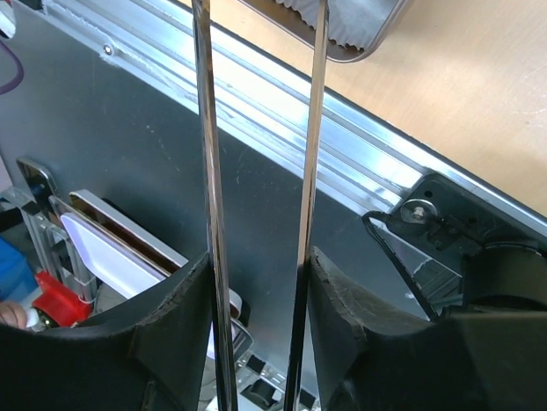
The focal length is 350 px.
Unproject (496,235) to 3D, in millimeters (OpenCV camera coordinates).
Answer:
(177, 24, 272)

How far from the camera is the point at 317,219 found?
0.36m

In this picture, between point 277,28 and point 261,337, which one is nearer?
point 277,28

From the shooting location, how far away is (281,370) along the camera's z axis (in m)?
0.63

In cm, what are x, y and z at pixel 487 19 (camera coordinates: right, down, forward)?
(12.4, -10.7, 20.0)

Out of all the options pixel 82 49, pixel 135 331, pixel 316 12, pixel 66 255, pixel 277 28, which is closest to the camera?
pixel 135 331

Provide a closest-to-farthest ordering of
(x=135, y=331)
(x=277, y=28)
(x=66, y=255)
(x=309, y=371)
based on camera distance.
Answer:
1. (x=135, y=331)
2. (x=277, y=28)
3. (x=309, y=371)
4. (x=66, y=255)

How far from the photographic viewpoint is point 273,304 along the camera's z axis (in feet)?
1.63

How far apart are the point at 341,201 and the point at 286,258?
12.3 centimetres

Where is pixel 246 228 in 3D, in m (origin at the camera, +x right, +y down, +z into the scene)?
(-0.032, 0.028, 0.421)

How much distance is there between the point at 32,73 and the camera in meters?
0.44

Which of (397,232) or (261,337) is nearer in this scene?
(397,232)

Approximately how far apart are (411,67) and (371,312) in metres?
0.21

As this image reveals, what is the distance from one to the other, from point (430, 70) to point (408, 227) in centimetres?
13.6

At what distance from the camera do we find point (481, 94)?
8.80 inches

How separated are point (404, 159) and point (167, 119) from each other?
24.5 centimetres

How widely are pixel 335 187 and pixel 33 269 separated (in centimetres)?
200.2

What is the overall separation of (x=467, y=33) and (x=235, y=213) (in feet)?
0.94

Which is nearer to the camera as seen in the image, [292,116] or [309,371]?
[292,116]

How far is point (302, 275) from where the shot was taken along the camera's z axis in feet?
0.41

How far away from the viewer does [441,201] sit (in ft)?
0.95

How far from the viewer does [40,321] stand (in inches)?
31.15

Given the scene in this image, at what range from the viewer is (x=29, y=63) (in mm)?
430
